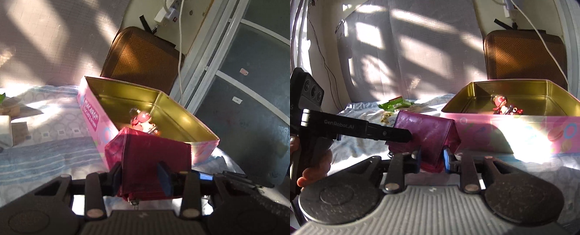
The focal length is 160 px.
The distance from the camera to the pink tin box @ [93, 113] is 12.4 inches.
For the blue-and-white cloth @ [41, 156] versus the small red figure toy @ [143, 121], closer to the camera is the blue-and-white cloth.
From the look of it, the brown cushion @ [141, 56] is 20.5 inches from the camera.
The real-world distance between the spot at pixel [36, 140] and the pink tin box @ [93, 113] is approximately 5.0 inches.
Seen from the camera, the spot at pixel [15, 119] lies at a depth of 9.7 inches.
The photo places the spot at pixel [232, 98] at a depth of 23.0 inches.
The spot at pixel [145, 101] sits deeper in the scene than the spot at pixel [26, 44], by 12.5 inches.
